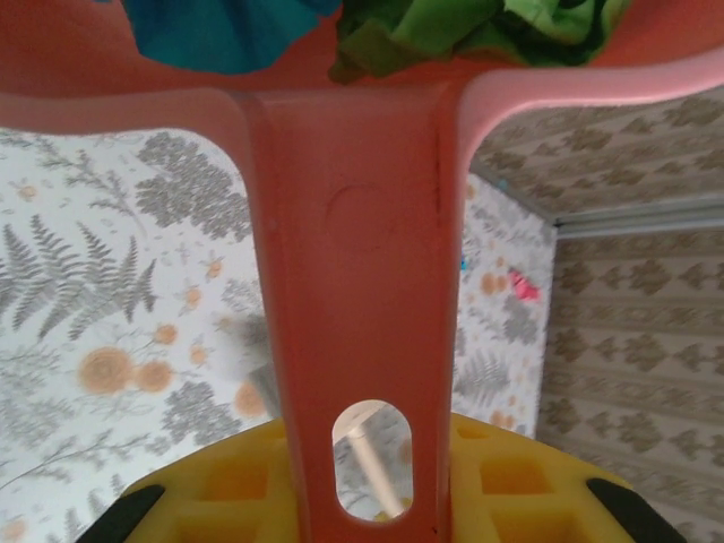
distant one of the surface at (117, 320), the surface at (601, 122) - the surface at (601, 122)
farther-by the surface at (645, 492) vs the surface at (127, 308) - 33.7 cm
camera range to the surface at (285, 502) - 6.3 cm
